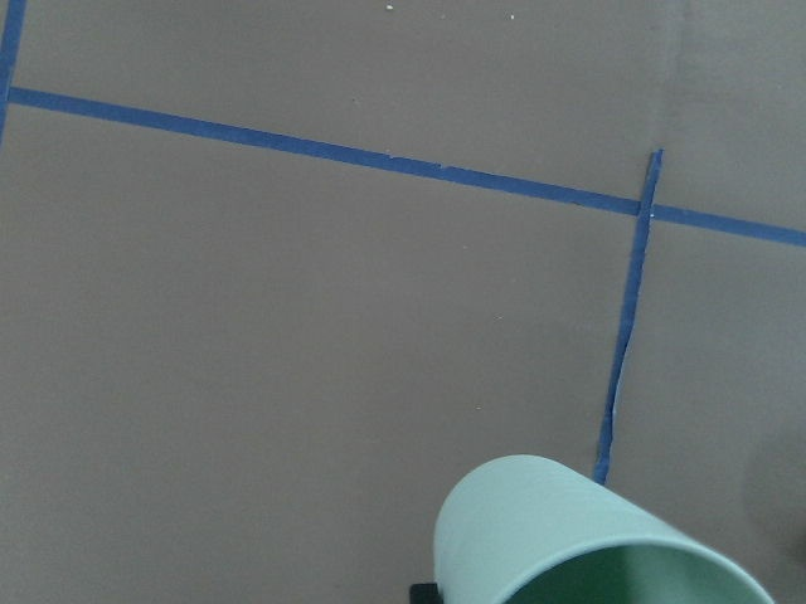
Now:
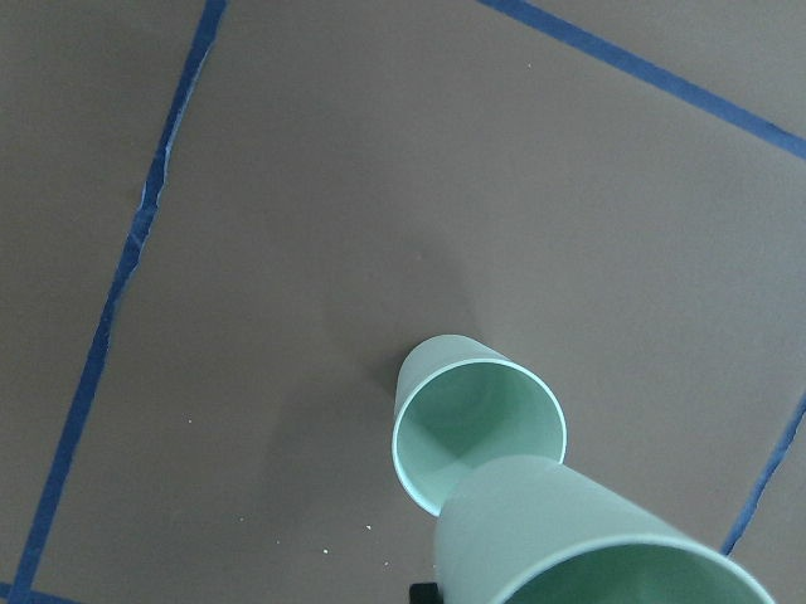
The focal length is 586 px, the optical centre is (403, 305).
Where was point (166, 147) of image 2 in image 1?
[615, 411]
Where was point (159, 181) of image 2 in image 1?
[613, 438]
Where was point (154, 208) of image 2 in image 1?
[608, 459]
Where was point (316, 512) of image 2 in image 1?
out of view
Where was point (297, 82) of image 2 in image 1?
[700, 340]
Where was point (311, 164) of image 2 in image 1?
[721, 397]
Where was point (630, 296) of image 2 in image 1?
out of view
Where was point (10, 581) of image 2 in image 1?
out of view
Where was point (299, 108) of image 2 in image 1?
[704, 359]
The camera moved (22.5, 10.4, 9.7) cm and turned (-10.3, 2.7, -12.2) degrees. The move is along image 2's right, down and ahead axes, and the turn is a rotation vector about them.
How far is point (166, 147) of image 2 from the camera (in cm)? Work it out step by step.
Same point in image 1: (615, 411)
Lens distortion: small
Without the rotation = (615, 411) rotated by (10.3, -2.7, 12.2) degrees = (565, 342)
Disparity in x = 565 - 166 = 399 px
Pixels from centre = 565 - 403 = 162 px
Depth = (focal length * move right - pixels from centre * move ahead) / disparity = (586 * 22.5 - 162 * 9.7) / 399 = (13185 - 1571.4) / 399 = 11613.6 / 399 = 29.1 cm
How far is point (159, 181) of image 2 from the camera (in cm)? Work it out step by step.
Same point in image 1: (613, 438)
Lens distortion: small
Without the rotation = (613, 438) rotated by (10.3, -2.7, 12.2) degrees = (556, 366)
Disparity in x = 556 - 159 = 397 px
Pixels from centre = 556 - 403 = 153 px
Depth = (focal length * move right - pixels from centre * move ahead) / disparity = (586 * 22.5 - 153 * 9.7) / 397 = (13185 - 1484.1) / 397 = 11700.9 / 397 = 29.5 cm
